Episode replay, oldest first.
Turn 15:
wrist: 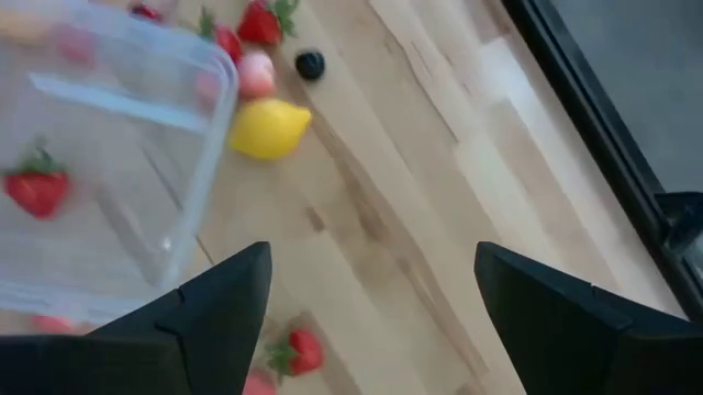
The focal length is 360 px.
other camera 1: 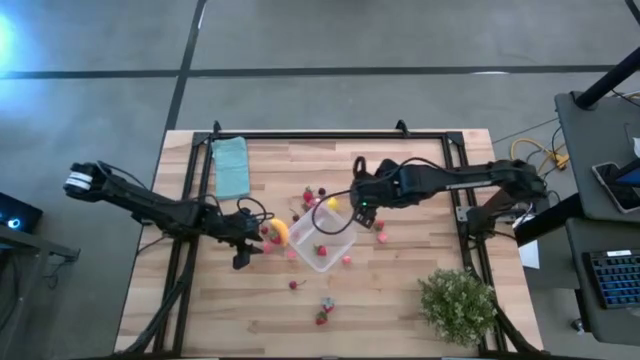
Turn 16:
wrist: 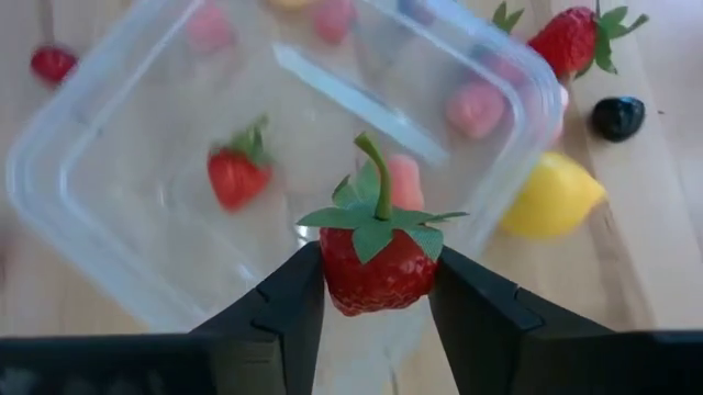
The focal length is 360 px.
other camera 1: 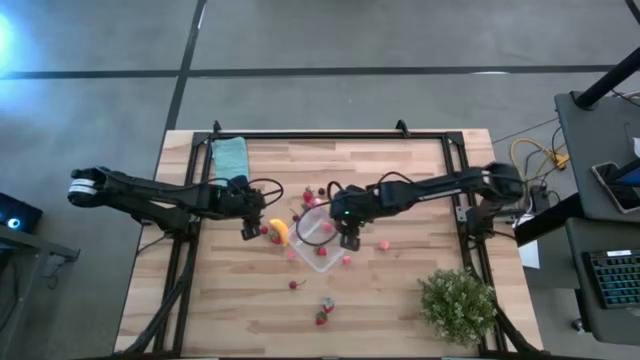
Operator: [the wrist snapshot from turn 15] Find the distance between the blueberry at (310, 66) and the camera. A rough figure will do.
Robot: about 283 millimeters
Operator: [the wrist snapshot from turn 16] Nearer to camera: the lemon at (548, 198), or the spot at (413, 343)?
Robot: the lemon at (548, 198)
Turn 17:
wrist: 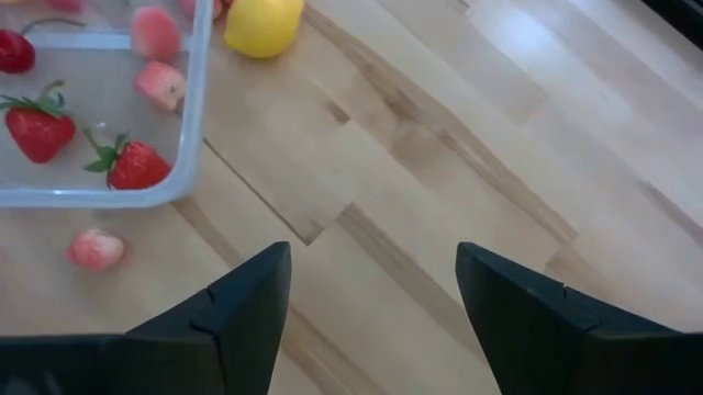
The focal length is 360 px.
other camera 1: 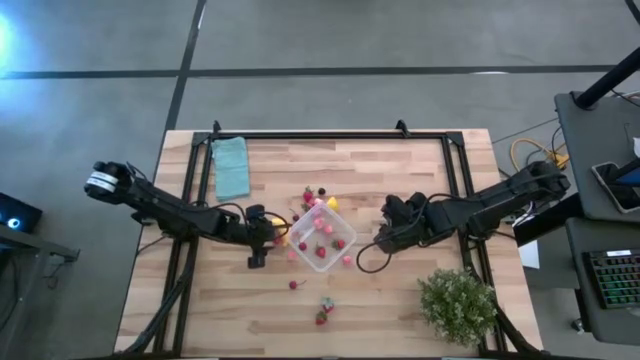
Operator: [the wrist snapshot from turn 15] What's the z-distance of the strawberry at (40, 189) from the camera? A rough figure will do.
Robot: about 222 millimeters
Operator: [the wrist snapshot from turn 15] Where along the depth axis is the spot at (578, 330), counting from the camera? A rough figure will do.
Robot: about 68 millimeters
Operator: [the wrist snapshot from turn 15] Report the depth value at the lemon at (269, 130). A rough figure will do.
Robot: about 253 millimeters
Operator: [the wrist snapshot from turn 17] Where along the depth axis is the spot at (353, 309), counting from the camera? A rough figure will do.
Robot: about 231 millimeters
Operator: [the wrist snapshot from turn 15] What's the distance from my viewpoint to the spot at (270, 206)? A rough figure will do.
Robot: about 279 millimeters
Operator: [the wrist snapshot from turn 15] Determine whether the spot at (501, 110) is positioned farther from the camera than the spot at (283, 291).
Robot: yes
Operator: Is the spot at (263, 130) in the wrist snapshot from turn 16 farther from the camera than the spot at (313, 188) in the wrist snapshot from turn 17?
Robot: no
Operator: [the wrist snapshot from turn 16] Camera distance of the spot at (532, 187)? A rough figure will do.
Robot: about 165 millimeters
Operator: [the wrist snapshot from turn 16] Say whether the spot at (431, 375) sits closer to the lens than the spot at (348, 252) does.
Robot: no
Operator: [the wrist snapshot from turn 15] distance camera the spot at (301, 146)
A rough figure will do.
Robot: about 291 millimeters
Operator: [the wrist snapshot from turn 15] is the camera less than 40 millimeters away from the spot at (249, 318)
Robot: no
